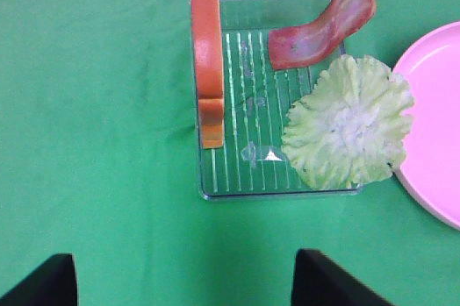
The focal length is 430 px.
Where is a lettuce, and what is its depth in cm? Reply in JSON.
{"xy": [347, 122], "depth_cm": 36.4}
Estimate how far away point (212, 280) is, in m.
0.38
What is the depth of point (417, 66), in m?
0.41
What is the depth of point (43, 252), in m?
0.38
